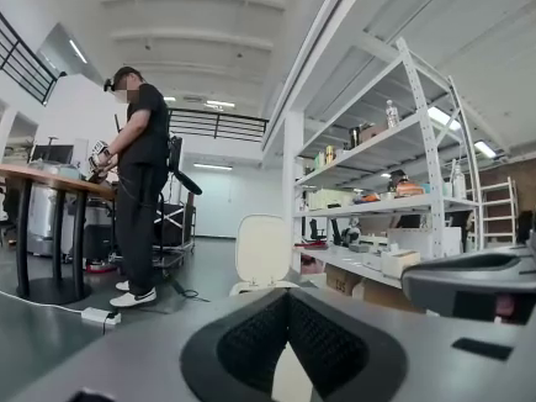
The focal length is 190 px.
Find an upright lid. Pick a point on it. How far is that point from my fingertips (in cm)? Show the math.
Where the fingertips would meet: at (297, 281), depth ≈ 11.0 cm
Upright lid: at (261, 249), depth ≈ 61.3 cm
Ahead = object depth - fingertip depth = 61.3 - 11.0 = 50.3 cm
Right of the fingertips ≈ -8.4 cm
Down from the fingertips ≈ 12.9 cm
Straight-line distance = √(ahead² + right² + down²) = √(50.3² + (-8.4)² + 12.9²) = 52.6 cm
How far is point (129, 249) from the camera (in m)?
0.963
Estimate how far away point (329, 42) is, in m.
1.473
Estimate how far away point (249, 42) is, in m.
4.294
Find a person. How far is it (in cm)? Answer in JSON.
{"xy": [142, 199], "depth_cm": 105.4}
